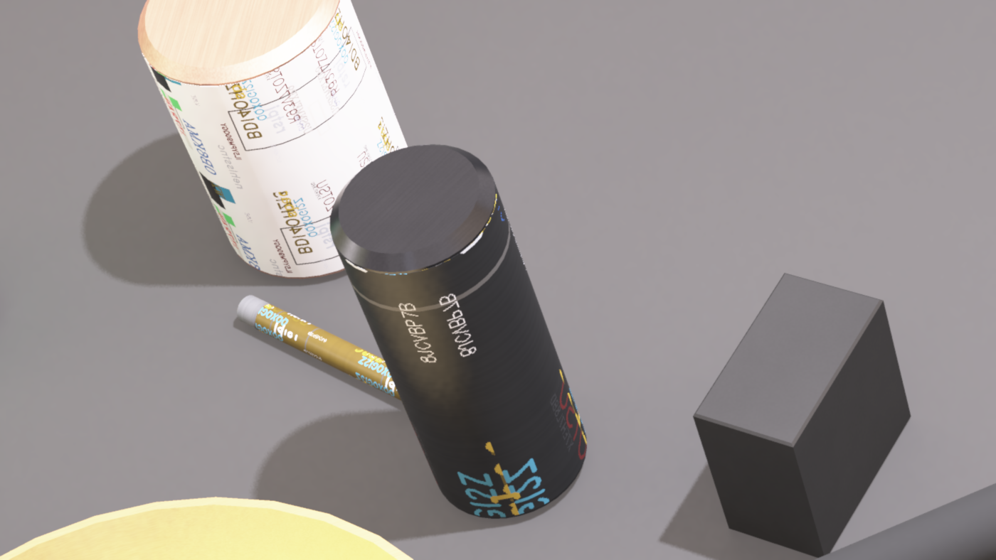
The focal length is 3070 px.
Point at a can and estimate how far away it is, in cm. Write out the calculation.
Location: (272, 116)
Opposite edges: (191, 156), (381, 82)
Apparent span = sqrt((381 - 191)^2 + (156 - 82)^2) = 204 px
True span: about 7.3 cm
Depth = focal length * true span / apparent span = 3070 * 7.3 / 204 = 109.9 cm
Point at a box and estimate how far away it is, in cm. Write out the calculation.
Location: (804, 415)
Opposite edges: (734, 529), (872, 297)
Apparent span = sqrt((872 - 734)^2 + (529 - 297)^2) = 270 px
True span: about 9.0 cm
Depth = focal length * true span / apparent span = 3070 * 9.0 / 270 = 102.3 cm
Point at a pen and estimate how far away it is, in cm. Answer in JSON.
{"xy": [316, 343], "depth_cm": 108.6}
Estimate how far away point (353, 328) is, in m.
1.100
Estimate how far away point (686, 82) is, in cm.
114.1
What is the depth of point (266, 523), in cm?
99.6
